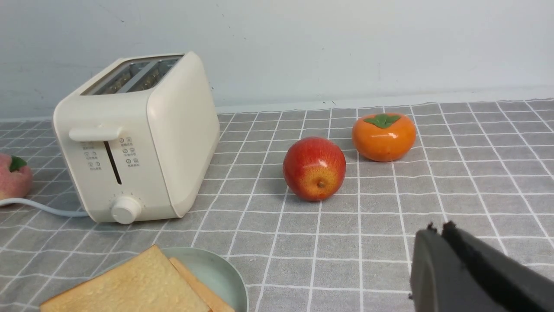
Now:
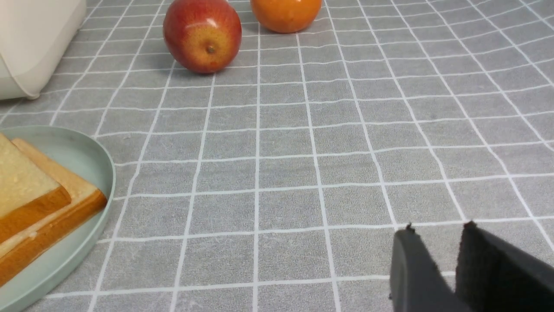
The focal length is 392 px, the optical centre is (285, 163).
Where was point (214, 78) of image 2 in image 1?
[320, 204]
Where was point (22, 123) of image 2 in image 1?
[173, 240]
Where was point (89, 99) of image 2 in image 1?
[222, 220]
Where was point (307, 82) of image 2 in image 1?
[403, 213]
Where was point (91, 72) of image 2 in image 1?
[222, 194]
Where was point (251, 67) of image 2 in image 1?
[352, 195]
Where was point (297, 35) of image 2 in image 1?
[392, 164]
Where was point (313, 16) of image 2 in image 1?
[408, 149]
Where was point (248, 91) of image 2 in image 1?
[350, 220]
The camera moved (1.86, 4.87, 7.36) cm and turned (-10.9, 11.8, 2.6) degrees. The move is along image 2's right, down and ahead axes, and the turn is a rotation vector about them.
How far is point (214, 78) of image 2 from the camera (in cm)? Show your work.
In image 1: (320, 204)
Lens distortion: small
With the camera's turn undone = (320, 204) rotated by (10.9, -11.8, -2.6) degrees = (239, 129)
Parallax in y = 129 - 78 = 51 px
Pixels from centre = 129 - 163 = -34 px
Depth = (focal length * move down - pixels from centre * move ahead) / parallax = (392 * 4.87 - (-34) * 7.36) / 51 = (1909.04 - (-250.24)) / 51 = 2159.28 / 51 = 42.3 cm
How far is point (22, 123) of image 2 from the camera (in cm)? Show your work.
In image 1: (173, 240)
Lens distortion: small
With the camera's turn undone = (173, 240) rotated by (10.9, -11.8, -2.6) degrees = (84, 175)
Parallax in x = 84 - 22 = 62 px
Pixels from centre = 84 - 285 = -201 px
Depth = (focal length * move right - pixels from centre * move ahead) / parallax = (392 * 1.86 - (-201) * 7.36) / 62 = (729.12 - (-1479.36)) / 62 = 2208.48 / 62 = 35.6 cm
